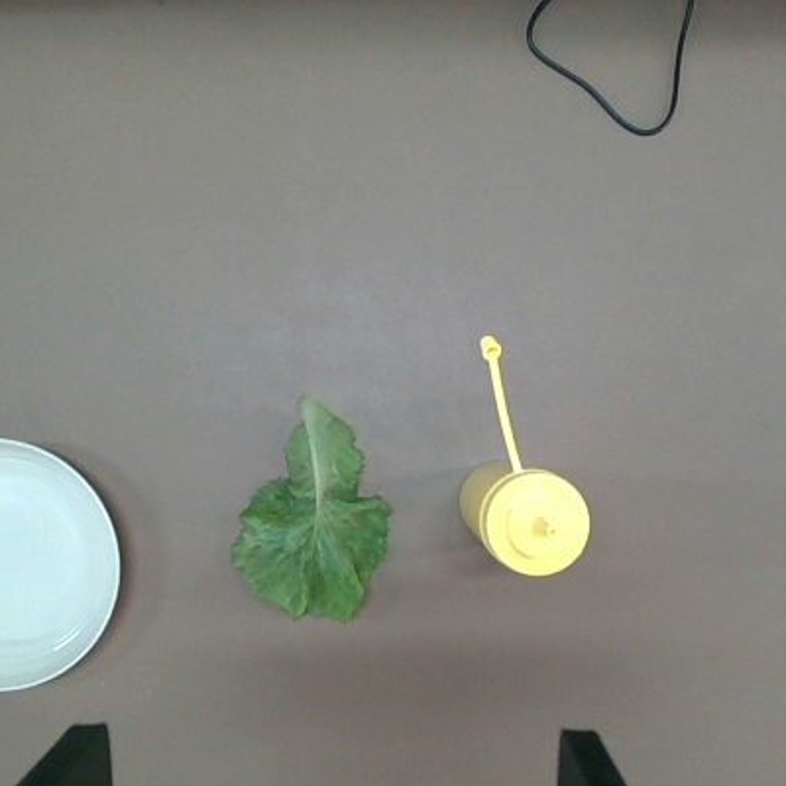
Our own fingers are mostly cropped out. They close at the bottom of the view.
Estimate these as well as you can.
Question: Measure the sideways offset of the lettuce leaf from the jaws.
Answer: left 48mm

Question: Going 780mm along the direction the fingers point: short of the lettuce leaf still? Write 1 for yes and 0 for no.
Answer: 0

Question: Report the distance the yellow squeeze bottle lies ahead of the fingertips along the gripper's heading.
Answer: 276mm

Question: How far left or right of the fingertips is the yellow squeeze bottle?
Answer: right 93mm

